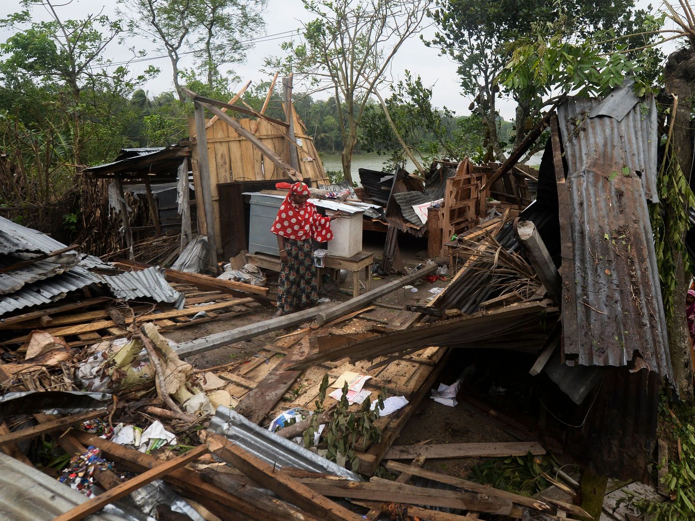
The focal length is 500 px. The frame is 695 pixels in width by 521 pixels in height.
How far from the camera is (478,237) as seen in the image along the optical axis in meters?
7.21

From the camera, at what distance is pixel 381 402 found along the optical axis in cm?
458

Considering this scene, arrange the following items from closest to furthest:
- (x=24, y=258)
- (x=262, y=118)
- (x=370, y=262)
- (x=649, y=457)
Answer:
(x=649, y=457)
(x=24, y=258)
(x=370, y=262)
(x=262, y=118)

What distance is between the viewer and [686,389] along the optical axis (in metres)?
5.97

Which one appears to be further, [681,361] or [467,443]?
[681,361]

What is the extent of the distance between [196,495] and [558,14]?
14.6 meters

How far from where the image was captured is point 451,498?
11.2 feet

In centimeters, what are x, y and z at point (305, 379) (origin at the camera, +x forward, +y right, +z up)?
(565, -47, -134)

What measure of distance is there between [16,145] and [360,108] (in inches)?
365

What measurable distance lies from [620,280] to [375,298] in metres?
4.87

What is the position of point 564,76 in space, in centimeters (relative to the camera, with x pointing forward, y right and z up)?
(473, 210, 177)

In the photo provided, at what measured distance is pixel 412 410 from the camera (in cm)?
477

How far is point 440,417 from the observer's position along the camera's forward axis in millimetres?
4992

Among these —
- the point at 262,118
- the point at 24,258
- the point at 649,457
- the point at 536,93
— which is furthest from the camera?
the point at 262,118

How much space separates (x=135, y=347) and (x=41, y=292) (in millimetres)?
2253

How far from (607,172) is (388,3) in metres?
13.3

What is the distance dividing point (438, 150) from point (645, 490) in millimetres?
13655

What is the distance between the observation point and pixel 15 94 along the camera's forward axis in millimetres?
16850

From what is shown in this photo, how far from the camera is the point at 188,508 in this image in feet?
11.2

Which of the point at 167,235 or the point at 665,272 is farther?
the point at 167,235

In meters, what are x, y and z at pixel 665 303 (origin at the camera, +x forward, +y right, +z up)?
(4.47, 2.93, -0.39)

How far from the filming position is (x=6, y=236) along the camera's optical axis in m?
6.94
